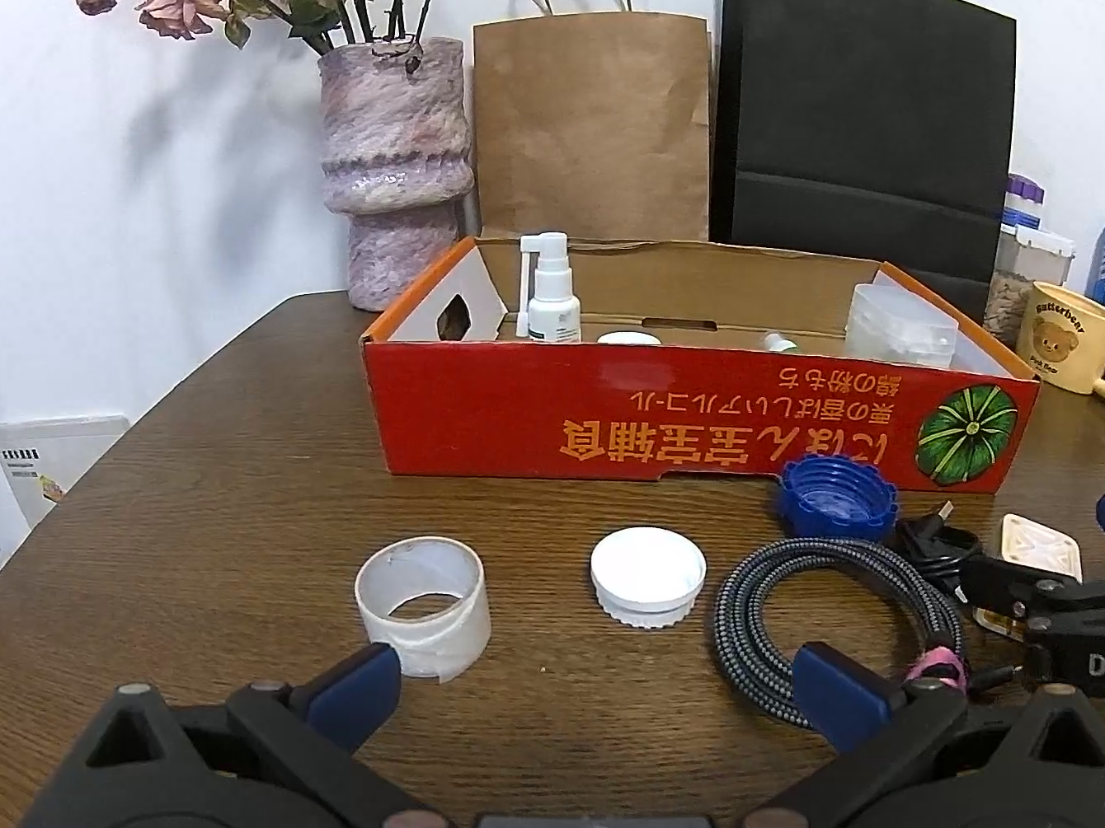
**Would the blue cap at x=828, y=493 be on the right or left hand side of a person facing the camera head-on?**
left

**After a horizontal flip of the picture, which one should I tell a viewer is the leftmost, the blue cap at x=828, y=493 or the white cap at x=649, y=572?**
the blue cap

**Suppose a sound pulse were emitted from the camera. Which would it hit sooner, the white spray bottle at x=552, y=315 or the white cap at x=649, y=572?**
the white cap

